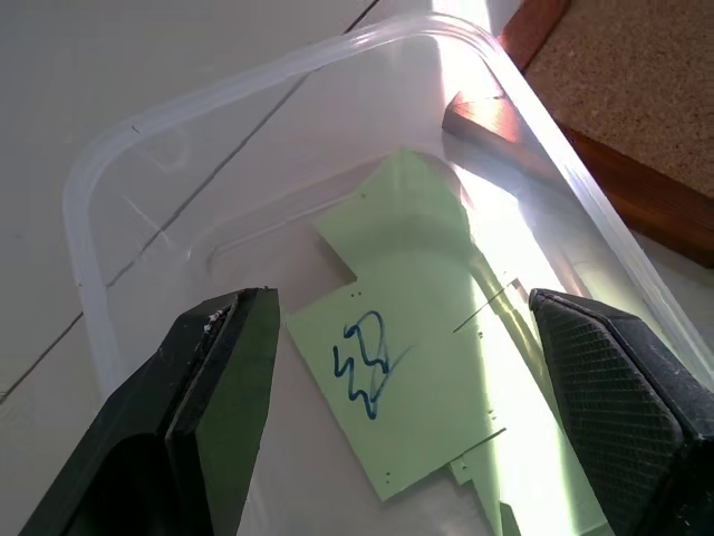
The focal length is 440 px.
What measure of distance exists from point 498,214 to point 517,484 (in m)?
0.098

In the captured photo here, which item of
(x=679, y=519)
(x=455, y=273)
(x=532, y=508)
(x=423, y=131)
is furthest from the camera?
(x=423, y=131)

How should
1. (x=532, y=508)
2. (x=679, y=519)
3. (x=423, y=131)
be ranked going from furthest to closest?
(x=423, y=131)
(x=532, y=508)
(x=679, y=519)

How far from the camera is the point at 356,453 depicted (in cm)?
15.1

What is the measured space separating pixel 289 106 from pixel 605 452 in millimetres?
178

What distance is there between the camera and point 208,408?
0.199ft

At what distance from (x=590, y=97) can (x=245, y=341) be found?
182mm

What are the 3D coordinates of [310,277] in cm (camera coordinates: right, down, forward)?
(-1.7, 0.2, 17.1)

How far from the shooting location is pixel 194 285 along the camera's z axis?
172mm

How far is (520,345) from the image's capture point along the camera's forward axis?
15.7 centimetres

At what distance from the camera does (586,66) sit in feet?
0.619

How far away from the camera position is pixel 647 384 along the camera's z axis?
0.063m

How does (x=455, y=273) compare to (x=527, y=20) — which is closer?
(x=455, y=273)

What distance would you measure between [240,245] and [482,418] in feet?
0.367

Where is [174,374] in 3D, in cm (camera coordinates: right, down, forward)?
(-2.6, 1.5, 6.4)

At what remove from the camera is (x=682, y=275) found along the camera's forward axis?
0.163 metres

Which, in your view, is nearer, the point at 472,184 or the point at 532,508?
the point at 532,508

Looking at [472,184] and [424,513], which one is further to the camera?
[472,184]

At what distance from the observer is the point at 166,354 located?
68 millimetres

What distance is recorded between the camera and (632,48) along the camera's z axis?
0.190 meters

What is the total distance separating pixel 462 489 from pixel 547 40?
7.45 inches

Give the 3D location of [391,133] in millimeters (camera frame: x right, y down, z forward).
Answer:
(16, -60, 189)

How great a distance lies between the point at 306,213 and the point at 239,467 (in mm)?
121
